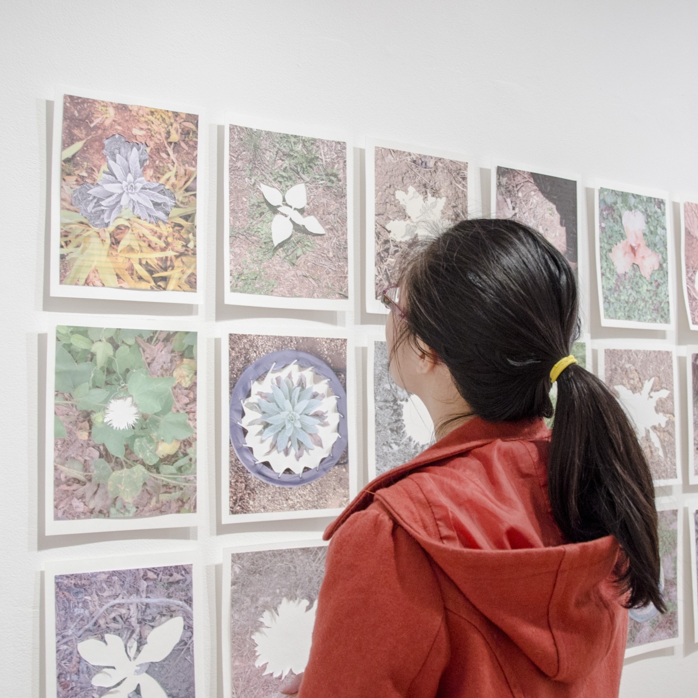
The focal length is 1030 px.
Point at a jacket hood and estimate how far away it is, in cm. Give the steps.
Position in the image: (513, 545)
Edges: (425, 451), (605, 656)
Size in the image = sqrt((605 - 425)**2 + (656 - 451)**2) = 273 px
Physical size ~ 29.6 cm
Depth = focal length * physical size / size in the image = 1030 * 29.6 / 273 = 111.7 cm
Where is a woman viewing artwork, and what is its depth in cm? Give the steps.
Position in the image: (489, 495)
Edges: (468, 697), (517, 223)
Size in the image = sqrt((517 - 468)**2 + (697 - 223)**2) = 477 px
Physical size ~ 53.7 cm
Depth = focal length * physical size / size in the image = 1030 * 53.7 / 477 = 116.0 cm
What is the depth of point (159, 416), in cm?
160.9
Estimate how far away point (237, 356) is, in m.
1.676
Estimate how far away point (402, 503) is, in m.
1.103
